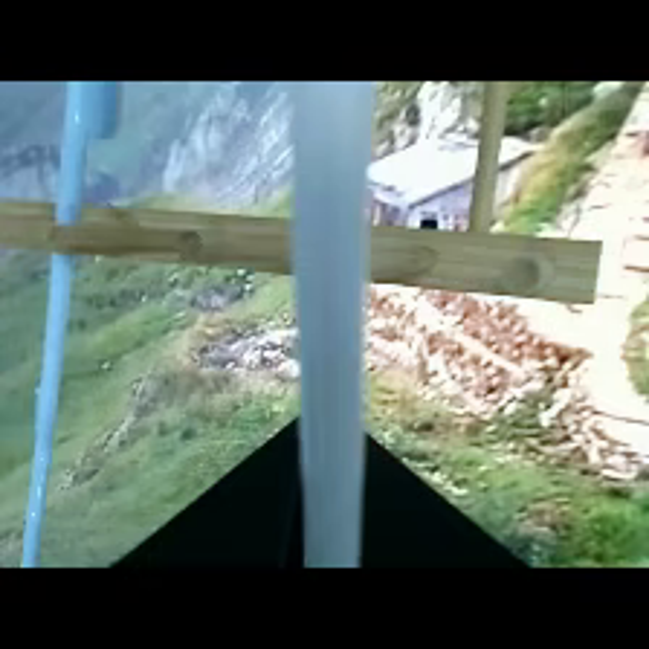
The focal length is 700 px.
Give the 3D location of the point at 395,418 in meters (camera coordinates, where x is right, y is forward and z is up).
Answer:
(0.033, 0.251, -0.030)

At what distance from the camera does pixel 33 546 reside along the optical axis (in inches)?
12.72

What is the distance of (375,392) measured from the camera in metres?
0.253

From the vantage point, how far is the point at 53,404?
1.017ft

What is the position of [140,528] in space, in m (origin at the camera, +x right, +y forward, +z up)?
(-0.070, 0.300, -0.083)

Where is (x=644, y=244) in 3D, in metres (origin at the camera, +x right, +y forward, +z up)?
(0.107, 0.217, 0.028)

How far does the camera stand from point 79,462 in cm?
30.9

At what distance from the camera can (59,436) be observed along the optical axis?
1.023ft

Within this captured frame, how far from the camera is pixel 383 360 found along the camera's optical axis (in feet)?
0.824

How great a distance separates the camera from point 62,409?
1.016ft

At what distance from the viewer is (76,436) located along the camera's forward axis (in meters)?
0.308

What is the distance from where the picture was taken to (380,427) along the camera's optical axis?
253 mm
